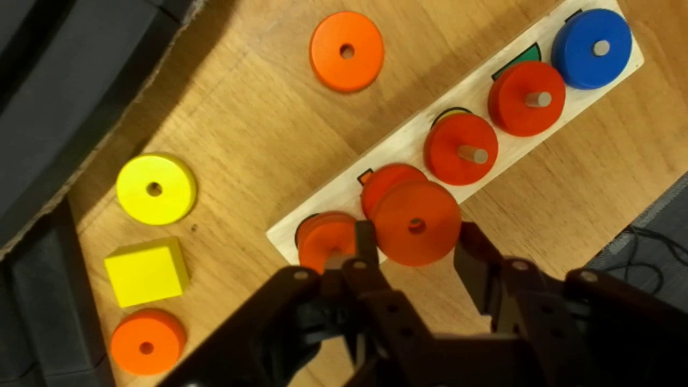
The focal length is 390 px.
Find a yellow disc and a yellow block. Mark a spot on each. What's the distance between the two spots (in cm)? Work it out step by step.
Yellow disc: at (156, 183), depth: about 20.3 cm
Yellow block: at (144, 265), depth: about 20.0 cm
Offset in the image plane: about 4.2 cm
Depth offset = 20.3 - 20.0 = 0.3 cm
Distance = sqrt(offset in the image plane^2 + depth offset^2) = sqrt(4.2^2 + 0.3^2) = 4.2 cm
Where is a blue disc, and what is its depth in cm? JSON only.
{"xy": [588, 70], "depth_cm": 19.3}
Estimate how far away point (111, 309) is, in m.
0.219
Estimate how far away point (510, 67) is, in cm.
19.2
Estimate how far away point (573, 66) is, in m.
0.192
